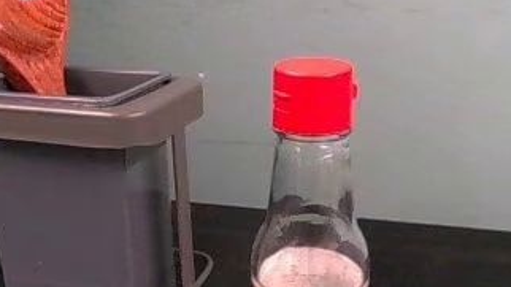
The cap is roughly 2.8 cm across.
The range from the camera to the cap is 20.1 cm.
